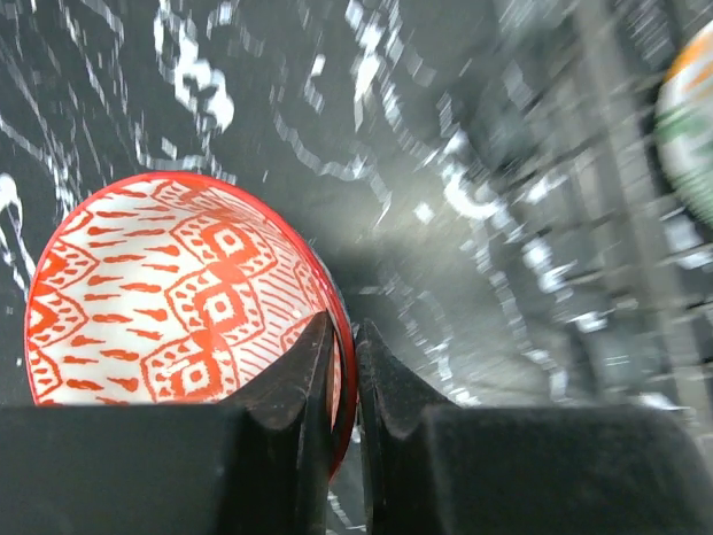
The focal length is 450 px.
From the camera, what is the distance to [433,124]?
0.757 ft

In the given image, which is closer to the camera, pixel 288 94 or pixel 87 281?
pixel 87 281

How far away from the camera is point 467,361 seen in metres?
0.232

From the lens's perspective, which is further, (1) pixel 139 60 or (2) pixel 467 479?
(1) pixel 139 60

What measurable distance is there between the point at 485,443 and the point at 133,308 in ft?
0.526

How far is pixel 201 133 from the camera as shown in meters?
0.238

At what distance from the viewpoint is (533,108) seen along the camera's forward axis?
0.227m

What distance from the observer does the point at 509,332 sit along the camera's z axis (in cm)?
23.0

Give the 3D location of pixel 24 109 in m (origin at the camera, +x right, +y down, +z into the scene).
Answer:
(-0.184, -0.087, 0.244)

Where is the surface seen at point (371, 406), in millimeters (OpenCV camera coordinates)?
(3, 25, 80)

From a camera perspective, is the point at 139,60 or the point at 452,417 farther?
the point at 139,60

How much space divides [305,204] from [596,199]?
14.7cm

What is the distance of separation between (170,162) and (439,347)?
173 millimetres

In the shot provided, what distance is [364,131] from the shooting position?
0.764 ft

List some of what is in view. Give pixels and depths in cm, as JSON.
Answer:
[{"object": "red-patterned bowl", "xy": [183, 296], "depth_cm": 16.8}]

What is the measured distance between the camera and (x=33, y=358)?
0.153m

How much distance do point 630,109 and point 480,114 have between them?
74 mm

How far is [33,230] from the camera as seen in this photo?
245mm
